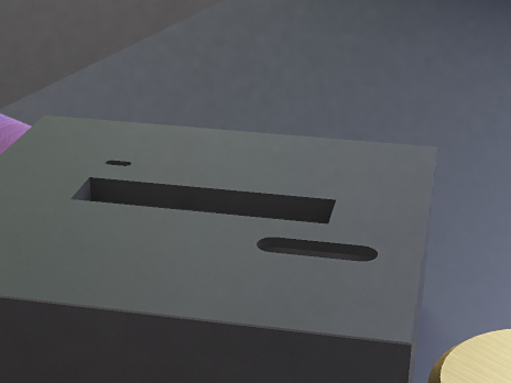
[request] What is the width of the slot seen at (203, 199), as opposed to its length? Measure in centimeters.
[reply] 2.1
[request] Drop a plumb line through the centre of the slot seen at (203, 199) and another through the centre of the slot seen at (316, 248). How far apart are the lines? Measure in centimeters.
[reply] 5.7
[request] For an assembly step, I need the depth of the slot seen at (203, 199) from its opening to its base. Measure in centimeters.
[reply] 1.0
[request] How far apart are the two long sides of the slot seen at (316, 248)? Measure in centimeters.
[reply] 1.2
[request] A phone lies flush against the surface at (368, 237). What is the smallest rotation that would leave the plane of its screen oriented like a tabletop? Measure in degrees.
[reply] 0
